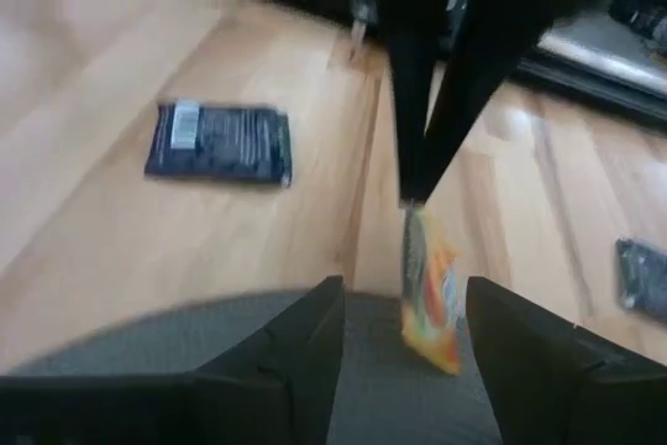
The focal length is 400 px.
To crop the orange tea packet @ column 429, row 252 out of this picture while leaving the dark sachet @ column 218, row 142 in, which edge, right or left, should the crop come from?
right
If I pad the canvas so the dark sachet @ column 218, row 142 ends up centred, which side needs the extra padding, right or left?
left
In top-left-origin pixel coordinates, is the y of the dark sachet @ column 218, row 142 minus the y of the orange tea packet @ column 429, row 252 positive or negative?
negative
